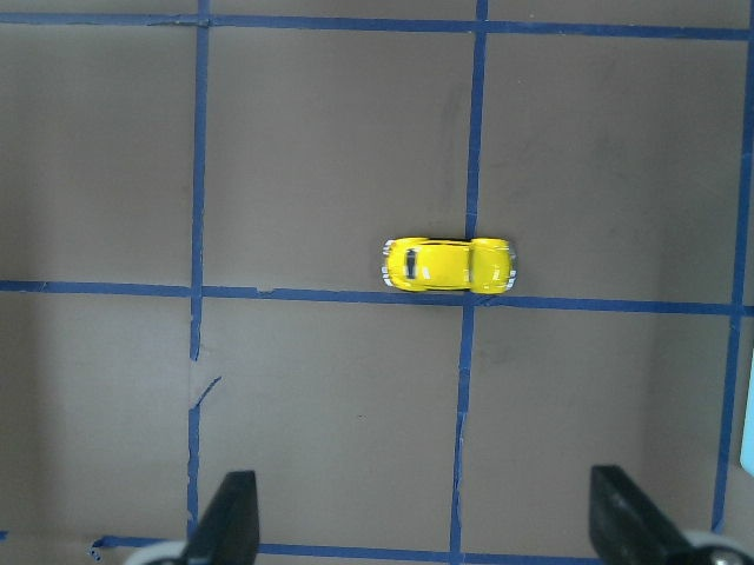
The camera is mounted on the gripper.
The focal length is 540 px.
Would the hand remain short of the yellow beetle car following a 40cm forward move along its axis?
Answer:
no
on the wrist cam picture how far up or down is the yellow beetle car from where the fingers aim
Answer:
Estimate: 4.6cm up.
